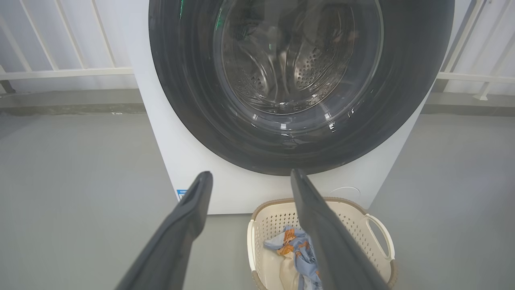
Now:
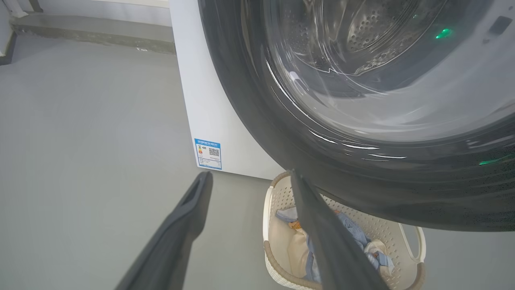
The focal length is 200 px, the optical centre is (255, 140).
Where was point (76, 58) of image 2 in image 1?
[53, 132]
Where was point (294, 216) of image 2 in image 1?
[281, 243]
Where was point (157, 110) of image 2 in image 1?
[138, 168]
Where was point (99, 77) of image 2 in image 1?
[77, 146]
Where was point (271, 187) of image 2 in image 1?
[252, 220]
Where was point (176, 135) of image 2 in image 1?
[159, 189]
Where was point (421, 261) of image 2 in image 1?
[392, 258]
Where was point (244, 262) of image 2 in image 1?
out of view
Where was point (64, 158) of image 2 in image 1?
[51, 233]
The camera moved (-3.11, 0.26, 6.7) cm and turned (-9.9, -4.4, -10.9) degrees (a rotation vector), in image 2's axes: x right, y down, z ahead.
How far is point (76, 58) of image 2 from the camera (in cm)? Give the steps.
Same point in image 1: (53, 132)
Lens distortion: too large to triangulate
Depth by eye ≈ 94.9 cm
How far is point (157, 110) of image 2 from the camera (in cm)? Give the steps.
Same point in image 1: (138, 168)
Lens distortion: small
With the camera's turn undone = (138, 168) rotated by (9.9, 4.4, 10.9) degrees = (158, 113)
Parallax in y = 113 − 110 = 3 px, too small to triangulate
Depth by eye ≈ 73.6 cm
